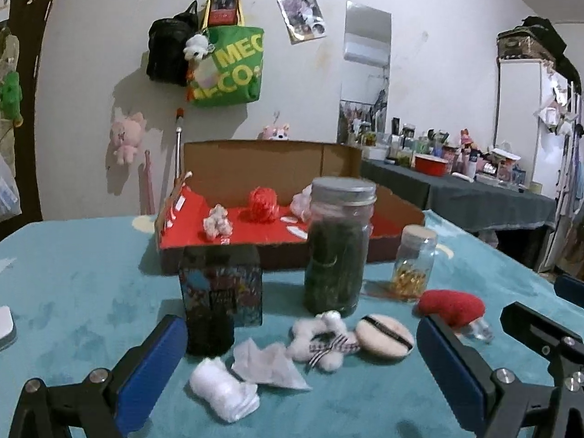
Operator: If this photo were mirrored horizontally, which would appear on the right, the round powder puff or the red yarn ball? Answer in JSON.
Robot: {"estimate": "the red yarn ball"}
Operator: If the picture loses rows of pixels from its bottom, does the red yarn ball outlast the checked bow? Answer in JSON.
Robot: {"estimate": "yes"}
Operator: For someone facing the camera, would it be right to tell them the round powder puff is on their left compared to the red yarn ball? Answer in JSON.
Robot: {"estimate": "yes"}
